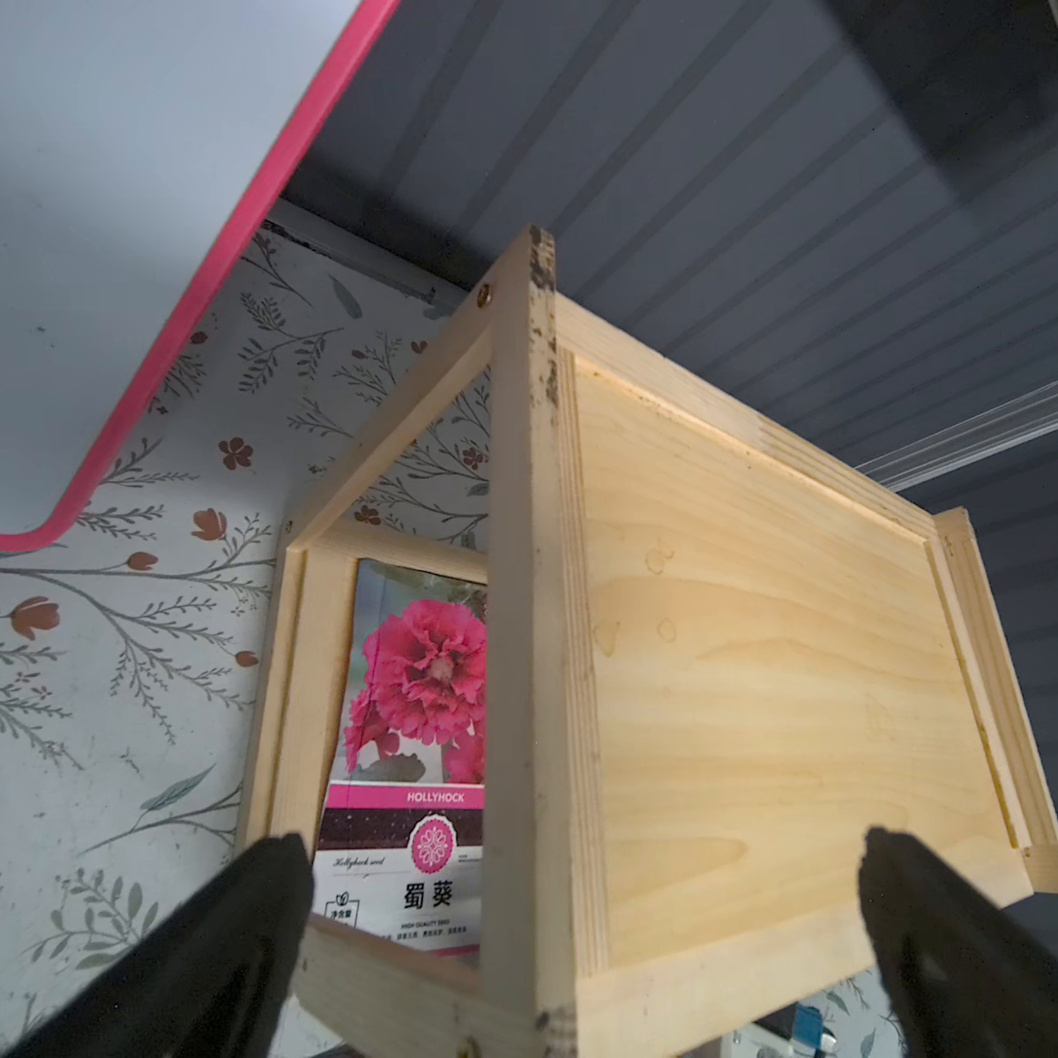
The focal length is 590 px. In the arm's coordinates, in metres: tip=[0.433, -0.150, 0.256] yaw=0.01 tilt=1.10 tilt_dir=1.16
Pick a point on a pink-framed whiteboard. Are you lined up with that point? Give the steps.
Pink-framed whiteboard: pixel (11, 178)
Where the gripper would land, going straight down: (537, 863)
Offset right in the image ~ -0.122 m
Offset up in the image ~ 0.149 m
Image right, in the arm's axes = (cos(yaw), sin(yaw)) = (cos(0.01), sin(0.01)) = (1.000, 0.010)
Image up, in the arm's axes = (-sin(yaw), cos(yaw)) = (-0.010, 1.000)
Move = offset right * image right + offset up * image up = -0.122 * (1.000, 0.010) + 0.149 * (-0.010, 1.000) = (-0.123, 0.148) m
Goal = tip + move = (0.433, -0.150) + (-0.123, 0.148) = (0.310, -0.002) m
Distance to move = sqrt((-0.123)**2 + 0.148**2) = 0.192 m
Lined up (within 0.02 m)? 0.192 >= 0.02, so no
